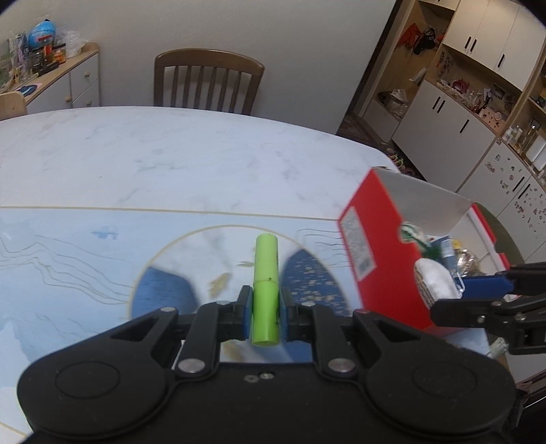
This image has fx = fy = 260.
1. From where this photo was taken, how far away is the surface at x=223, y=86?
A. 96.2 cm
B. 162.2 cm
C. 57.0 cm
A.
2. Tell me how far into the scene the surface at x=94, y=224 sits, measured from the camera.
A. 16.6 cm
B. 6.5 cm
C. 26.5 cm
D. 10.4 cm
C.
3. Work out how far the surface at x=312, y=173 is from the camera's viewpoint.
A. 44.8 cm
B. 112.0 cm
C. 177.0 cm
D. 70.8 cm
A.
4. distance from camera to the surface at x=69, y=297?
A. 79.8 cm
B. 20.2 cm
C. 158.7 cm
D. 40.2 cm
B.
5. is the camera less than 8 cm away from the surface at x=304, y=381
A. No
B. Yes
B.
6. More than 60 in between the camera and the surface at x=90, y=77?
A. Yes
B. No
B.
